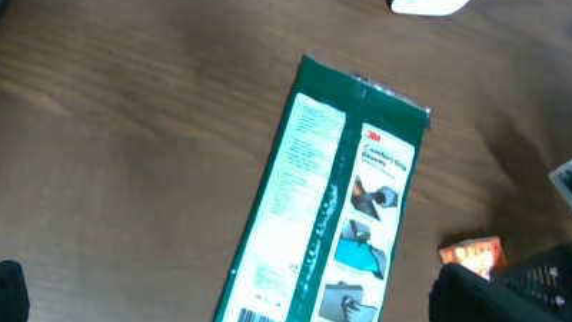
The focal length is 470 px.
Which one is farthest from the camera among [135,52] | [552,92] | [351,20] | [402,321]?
[552,92]

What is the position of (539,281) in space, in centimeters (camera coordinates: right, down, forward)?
(20.8, 9.8, 42.1)

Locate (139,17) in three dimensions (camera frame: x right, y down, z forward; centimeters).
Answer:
(-13.5, -13.2, 40.7)

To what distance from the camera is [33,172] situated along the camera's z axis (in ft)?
1.14

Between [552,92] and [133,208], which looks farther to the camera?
[552,92]

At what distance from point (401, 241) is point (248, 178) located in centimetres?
15.6

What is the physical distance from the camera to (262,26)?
1.479 ft

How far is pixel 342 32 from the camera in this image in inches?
19.04

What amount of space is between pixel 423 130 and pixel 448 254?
0.395ft

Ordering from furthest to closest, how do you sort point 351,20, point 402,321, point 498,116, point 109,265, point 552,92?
point 552,92, point 498,116, point 351,20, point 402,321, point 109,265

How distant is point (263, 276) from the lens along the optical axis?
1.283 ft

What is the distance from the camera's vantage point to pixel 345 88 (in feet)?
1.53

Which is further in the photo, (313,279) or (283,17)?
(283,17)

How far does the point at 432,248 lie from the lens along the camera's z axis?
463 mm

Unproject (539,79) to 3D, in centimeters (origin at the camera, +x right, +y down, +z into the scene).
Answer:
(29.0, -9.5, 56.7)

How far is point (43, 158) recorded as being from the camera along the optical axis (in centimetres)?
35.2

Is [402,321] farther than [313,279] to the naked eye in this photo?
Yes

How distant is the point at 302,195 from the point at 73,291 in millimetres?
203

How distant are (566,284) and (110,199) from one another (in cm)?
35.9

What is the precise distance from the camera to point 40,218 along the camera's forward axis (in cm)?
34.3

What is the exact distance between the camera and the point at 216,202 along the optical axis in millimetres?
397

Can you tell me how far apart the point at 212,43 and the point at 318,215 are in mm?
185

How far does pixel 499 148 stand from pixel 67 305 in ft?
1.46
